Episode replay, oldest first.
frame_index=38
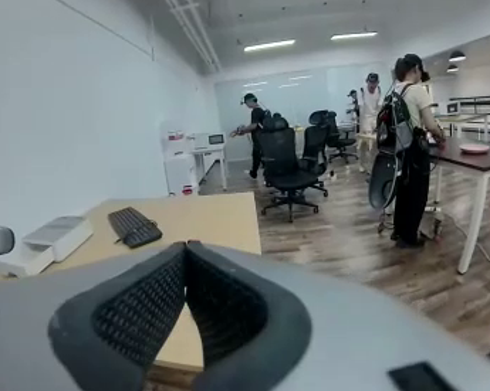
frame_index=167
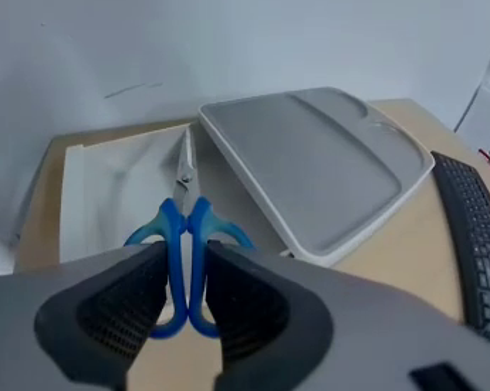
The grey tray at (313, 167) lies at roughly 20 cm from the camera.
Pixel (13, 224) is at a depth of 35 cm.
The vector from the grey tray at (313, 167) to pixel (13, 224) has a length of 64 cm.
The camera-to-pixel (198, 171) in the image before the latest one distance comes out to 383 cm.
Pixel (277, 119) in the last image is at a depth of 24 cm.
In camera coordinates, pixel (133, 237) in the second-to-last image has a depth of 79 cm.
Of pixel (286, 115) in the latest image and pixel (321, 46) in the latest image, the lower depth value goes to pixel (286, 115) in the latest image.
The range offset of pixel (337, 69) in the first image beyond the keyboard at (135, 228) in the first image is 367 cm.
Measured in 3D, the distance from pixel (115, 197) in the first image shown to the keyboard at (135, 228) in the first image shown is 72 cm.
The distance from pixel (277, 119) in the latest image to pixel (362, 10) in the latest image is 34 cm.
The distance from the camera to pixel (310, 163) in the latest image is 20 cm.
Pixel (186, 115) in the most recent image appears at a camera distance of 34 cm.
